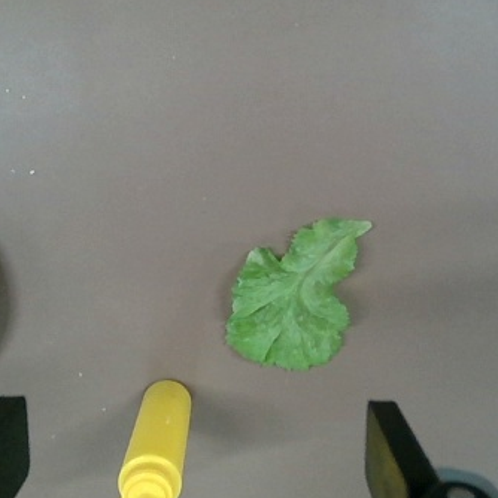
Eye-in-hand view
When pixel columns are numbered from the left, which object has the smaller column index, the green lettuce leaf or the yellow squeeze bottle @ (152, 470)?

the yellow squeeze bottle

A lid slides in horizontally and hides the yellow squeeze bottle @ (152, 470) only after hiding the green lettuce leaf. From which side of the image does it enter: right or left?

right

